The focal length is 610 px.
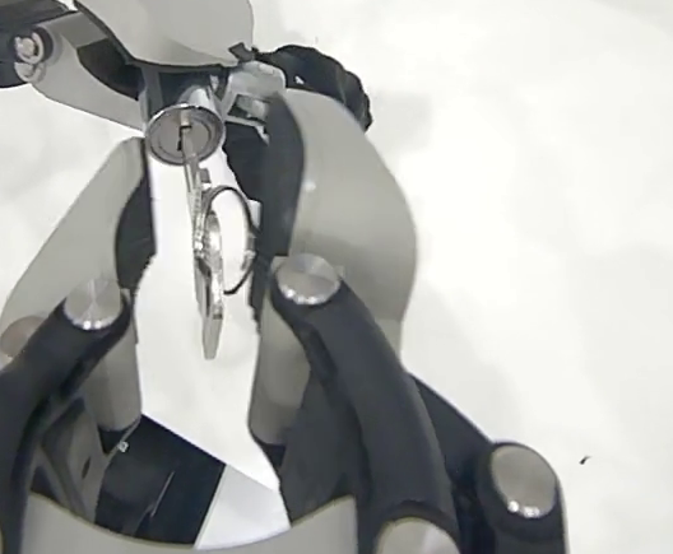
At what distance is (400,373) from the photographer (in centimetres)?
8.3

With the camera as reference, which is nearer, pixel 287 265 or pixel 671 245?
pixel 287 265

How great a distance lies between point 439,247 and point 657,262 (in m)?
0.124

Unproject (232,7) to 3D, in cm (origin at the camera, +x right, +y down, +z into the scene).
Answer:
(-2.6, -6.7, 14.3)

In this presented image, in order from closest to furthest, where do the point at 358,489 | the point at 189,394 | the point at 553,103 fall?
the point at 358,489, the point at 553,103, the point at 189,394

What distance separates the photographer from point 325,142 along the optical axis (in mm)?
106

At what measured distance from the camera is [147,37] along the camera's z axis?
126mm

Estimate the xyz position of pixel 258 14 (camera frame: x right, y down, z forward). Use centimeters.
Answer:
(-5.1, -17.1, 37.7)

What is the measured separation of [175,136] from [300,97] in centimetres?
3.6

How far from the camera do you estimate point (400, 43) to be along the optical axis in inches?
14.85

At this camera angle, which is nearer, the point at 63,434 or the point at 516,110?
the point at 63,434

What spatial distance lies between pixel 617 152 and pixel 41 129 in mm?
376

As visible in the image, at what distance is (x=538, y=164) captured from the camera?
0.388m

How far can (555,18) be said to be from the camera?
371mm

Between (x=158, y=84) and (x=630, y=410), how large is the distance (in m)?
0.367

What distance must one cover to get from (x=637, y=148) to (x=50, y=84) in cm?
34.5

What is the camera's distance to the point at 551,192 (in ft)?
1.282

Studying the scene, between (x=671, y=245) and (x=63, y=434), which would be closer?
(x=63, y=434)

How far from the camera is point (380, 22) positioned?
375 millimetres

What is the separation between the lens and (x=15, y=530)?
0.203 feet

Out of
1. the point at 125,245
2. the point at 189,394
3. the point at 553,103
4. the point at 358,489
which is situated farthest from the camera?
the point at 189,394

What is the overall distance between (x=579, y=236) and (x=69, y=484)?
0.365m

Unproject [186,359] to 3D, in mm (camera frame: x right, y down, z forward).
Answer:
(-103, 57, 421)
